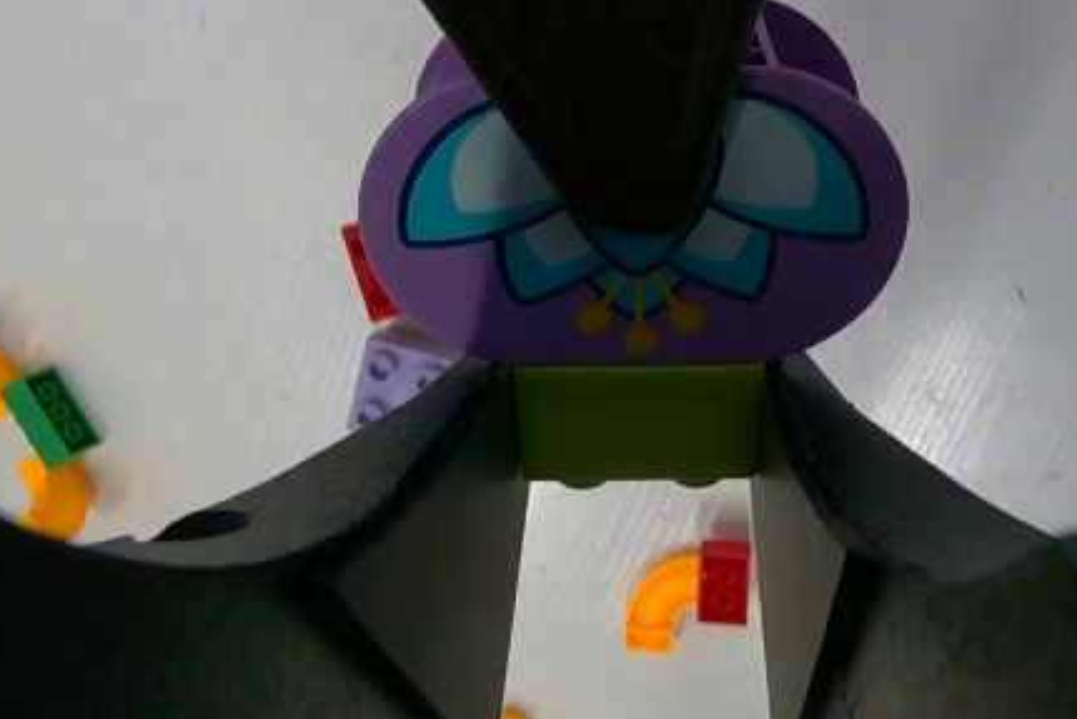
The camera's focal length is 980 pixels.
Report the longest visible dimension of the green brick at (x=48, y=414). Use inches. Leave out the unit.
1.2
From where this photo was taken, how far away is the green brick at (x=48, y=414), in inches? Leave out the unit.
12.7
